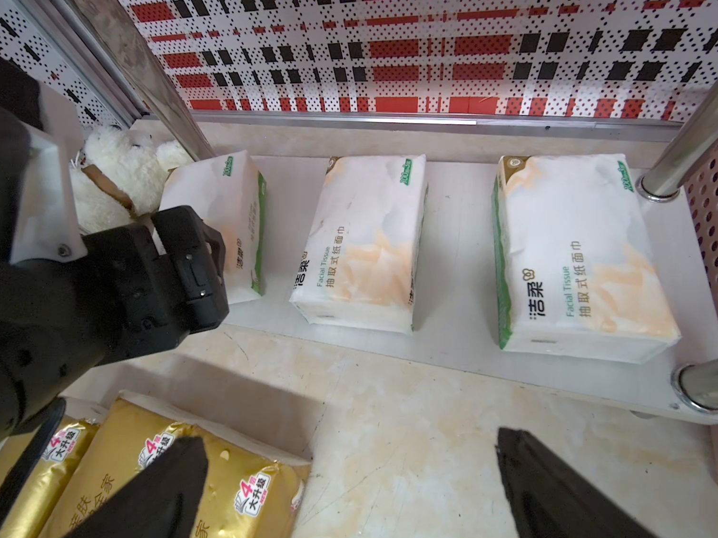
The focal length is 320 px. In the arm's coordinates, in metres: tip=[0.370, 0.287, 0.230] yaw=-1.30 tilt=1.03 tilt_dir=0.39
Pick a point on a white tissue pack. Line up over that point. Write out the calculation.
White tissue pack: pixel (582, 300)
Where the gripper would land: (397, 481)
Gap right in the picture ≈ 0.125 m
Gap up in the picture ≈ 0.085 m
Picture right, in the arm's axes = (cos(yaw), sin(yaw)) = (cos(-1.30), sin(-1.30)) = (0.267, -0.964)
Picture up, in the arm's axes = (-sin(yaw), cos(yaw)) = (0.964, 0.267)
Move = gap right * picture right + gap up * picture up = 0.125 * (0.267, -0.964) + 0.085 * (0.964, 0.267) = (0.115, -0.098) m
Target = tip + move = (0.370, 0.287) + (0.115, -0.098) = (0.485, 0.189) m
Distance to move = sqrt(0.115^2 + (-0.098)^2) = 0.151 m
Lined up before the move (within 0.02 m)? 0.151 >= 0.02, so no
